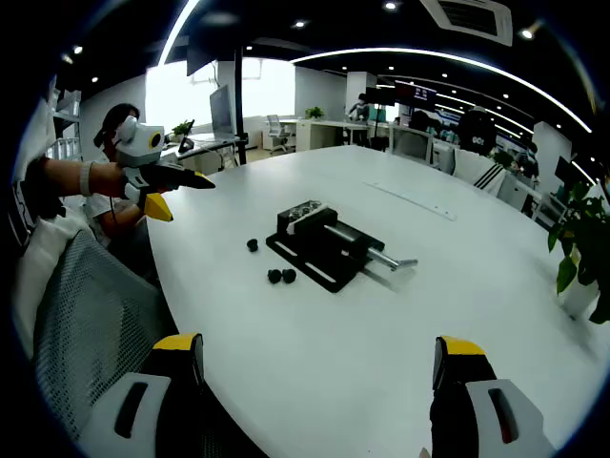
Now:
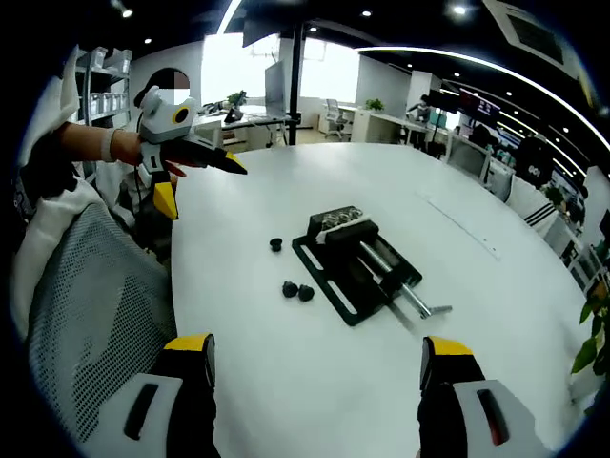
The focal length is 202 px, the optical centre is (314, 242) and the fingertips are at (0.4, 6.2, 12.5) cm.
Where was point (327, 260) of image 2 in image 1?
[299, 247]
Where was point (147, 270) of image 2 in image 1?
[140, 289]
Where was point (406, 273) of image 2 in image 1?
[368, 239]
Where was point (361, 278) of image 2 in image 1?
[334, 255]
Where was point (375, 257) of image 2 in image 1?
[338, 233]
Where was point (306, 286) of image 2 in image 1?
[288, 269]
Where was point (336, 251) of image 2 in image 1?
[305, 237]
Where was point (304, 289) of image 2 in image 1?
[287, 272]
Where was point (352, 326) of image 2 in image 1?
[334, 293]
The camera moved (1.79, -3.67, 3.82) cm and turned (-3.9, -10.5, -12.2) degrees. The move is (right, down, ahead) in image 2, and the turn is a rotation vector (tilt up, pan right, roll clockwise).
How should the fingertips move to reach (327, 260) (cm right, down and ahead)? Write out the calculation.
Match in image 1: (299, 247)
Lens distortion: small
With the camera's turn undone = (299, 247) rotated by (3.9, 10.5, 12.2) degrees = (337, 234)
Parallax in y = 234 - 260 = -26 px
Pixels from centre = 234 - 242 = -8 px
Depth = (focal length × move down - pixels from centre × move ahead) / parallax = (202 × (-3.67) - (-8) × 3.82) / (-26) = (-741.34 - (-30.56)) / (-26) = -710.78 / (-26) = 27.3 cm
Right of the camera = (x - centre x) × depth / focal length = (327 - 314) × 27.3 / 202 = 1.8 cm
Down from the camera = (y - centre y) × depth / focal length = (260 - 242) × 27.3 / 202 = 2.4 cm
From the fingertips = (right, down, depth) - fingertips = (1.8, 2.4, 27.3) - (0.4, 6.2, 12.5) = (1.4, -3.8, 14.8) cm
Between the fingers? no
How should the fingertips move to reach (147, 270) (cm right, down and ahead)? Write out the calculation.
Match in image 1: (140, 289)
Lens distortion: too large to triangulate
Estimated depth ≈ 20.2 cm
Right of the camera ≈ -22.6 cm
Down from the camera ≈ 3.8 cm
From the fingertips = (right, down, depth) - fingertips = (-22.6, 3.8, 20.2) - (0.4, 6.2, 12.5) = (-23.0, -2.4, 7.7) cm
Between the fingers? no
